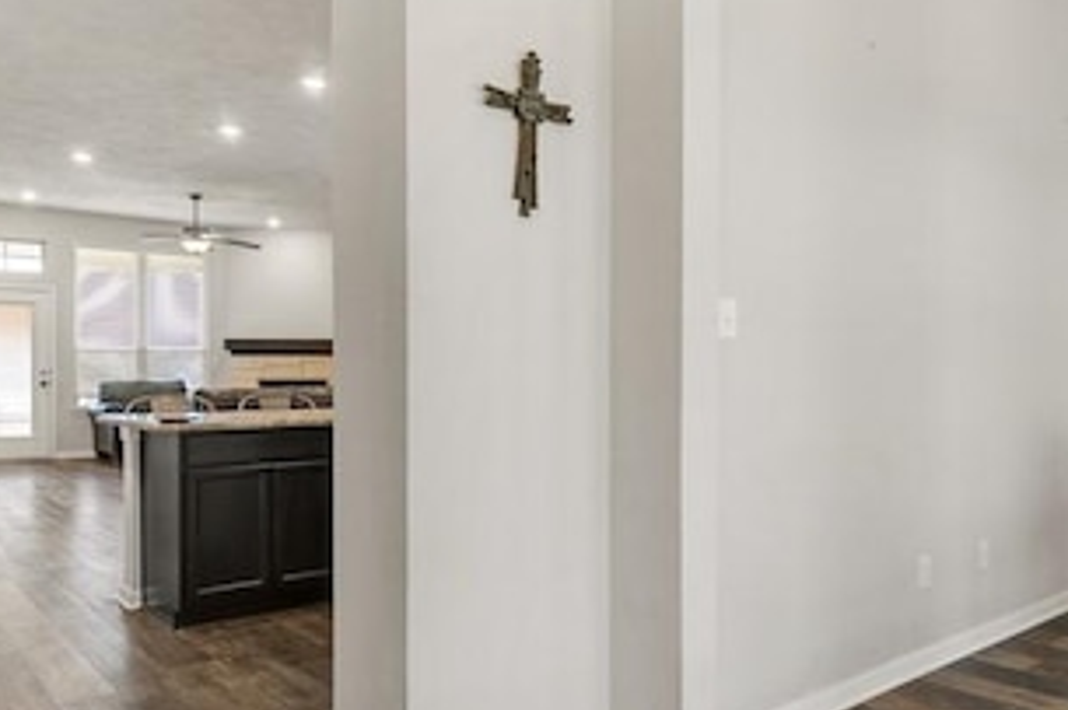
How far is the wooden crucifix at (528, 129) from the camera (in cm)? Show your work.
Edges: (488, 83), (529, 217)
Real size ≈ 32.7 cm
Apparent size = √((529 − 488)² + (217 − 83)²) = 140 px
Focal length ≈ 910 px
Distance = focal length × real size ÷ apparent size = 910 × 32.7 ÷ 140 = 212.6 cm
